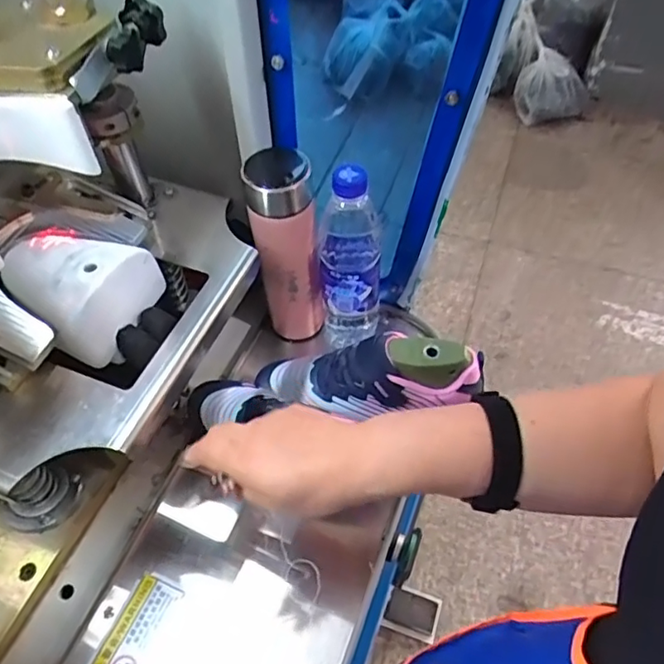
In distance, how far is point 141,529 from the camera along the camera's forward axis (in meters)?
0.567

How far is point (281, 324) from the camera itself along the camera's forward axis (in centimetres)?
67.2

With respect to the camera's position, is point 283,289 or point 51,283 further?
point 283,289

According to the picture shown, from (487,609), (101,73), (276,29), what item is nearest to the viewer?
(101,73)

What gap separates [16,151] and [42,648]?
16.32 inches

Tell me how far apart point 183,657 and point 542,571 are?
0.921 m

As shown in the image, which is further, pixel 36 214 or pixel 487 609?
pixel 487 609

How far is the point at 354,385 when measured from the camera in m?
0.562

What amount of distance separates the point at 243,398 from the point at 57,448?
19.4 centimetres

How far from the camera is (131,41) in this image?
0.404 meters

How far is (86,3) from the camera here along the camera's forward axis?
1.358ft

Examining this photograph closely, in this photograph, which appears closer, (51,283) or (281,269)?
(51,283)

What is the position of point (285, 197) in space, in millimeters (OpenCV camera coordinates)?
(-43, -122, 518)

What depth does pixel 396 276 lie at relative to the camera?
0.777 m

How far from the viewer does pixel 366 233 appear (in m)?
0.584

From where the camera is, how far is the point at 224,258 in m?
0.516

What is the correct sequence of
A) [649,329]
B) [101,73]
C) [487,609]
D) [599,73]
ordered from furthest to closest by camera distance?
1. [599,73]
2. [649,329]
3. [487,609]
4. [101,73]

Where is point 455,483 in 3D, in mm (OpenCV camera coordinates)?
(84, 103, 385)

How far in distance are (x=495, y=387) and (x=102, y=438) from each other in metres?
1.394

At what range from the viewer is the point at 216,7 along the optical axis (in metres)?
0.457

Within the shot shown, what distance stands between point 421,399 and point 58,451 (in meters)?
0.320

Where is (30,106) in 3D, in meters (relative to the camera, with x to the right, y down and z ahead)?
(-0.207, -0.155, 0.391)

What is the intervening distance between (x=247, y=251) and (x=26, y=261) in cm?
17.8
